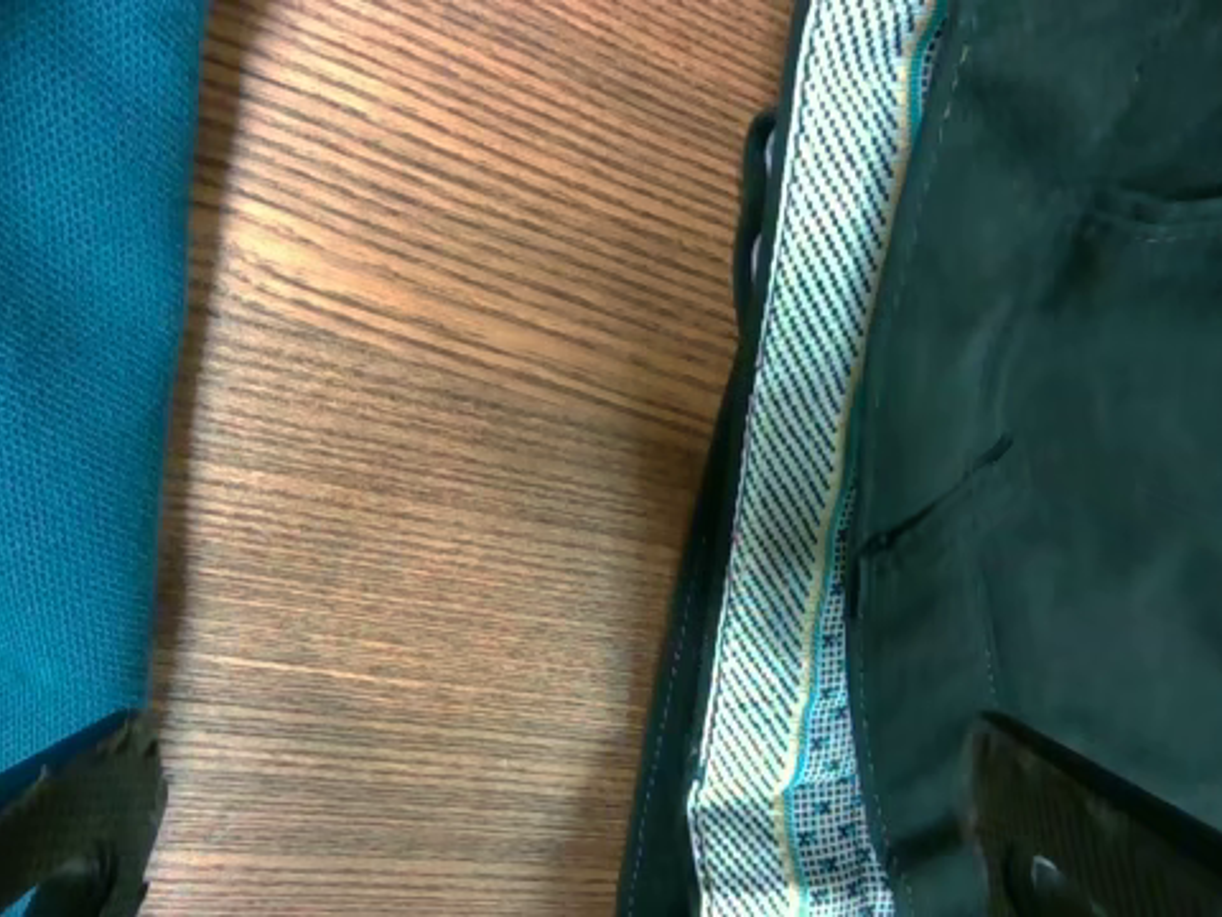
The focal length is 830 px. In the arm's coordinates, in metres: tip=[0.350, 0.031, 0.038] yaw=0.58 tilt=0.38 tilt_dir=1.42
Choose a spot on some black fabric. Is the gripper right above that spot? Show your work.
Black fabric: pixel (1116, 582)
Spot straight below the gripper: (483, 601)
Gap right in the picture ≈ 0.145 m
Gap up in the picture ≈ -0.008 m, ignoring height (the point only appears above the landing spot because of the viewpoint)
Picture right, in the arm's axes = (cos(yaw), sin(yaw)) = (cos(0.58), sin(0.58)) = (0.836, 0.548)
Picture up, in the arm's axes = (-sin(yaw), cos(yaw)) = (-0.548, 0.836)
Move = gap right · picture right + gap up · picture up = 0.145 · (0.836, 0.548) + (-0.008) · (-0.548, 0.836) = (0.126, 0.073) m
Goal = tip + move = (0.350, 0.031) + (0.126, 0.073) = (0.476, 0.104) m
Length of the move = √(0.126² + 0.073²) = 0.146 m
Lined up (within 0.02 m)? 0.146 ≥ 0.02, so no
